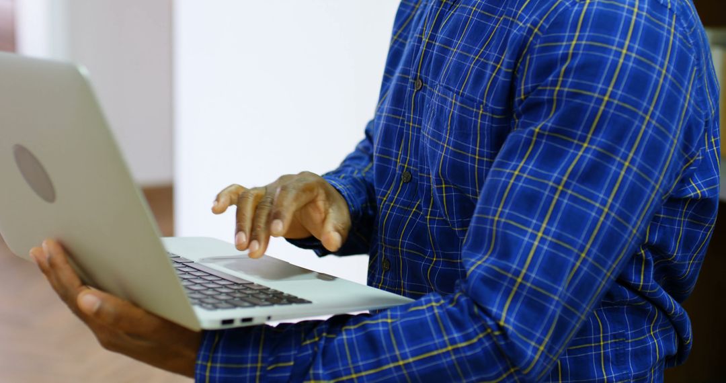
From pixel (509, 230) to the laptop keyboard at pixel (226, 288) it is twenty-six centimetres.
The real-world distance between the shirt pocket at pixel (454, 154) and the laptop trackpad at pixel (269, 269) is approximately twenty-two centimetres.
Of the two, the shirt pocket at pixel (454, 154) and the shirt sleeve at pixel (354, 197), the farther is the shirt sleeve.
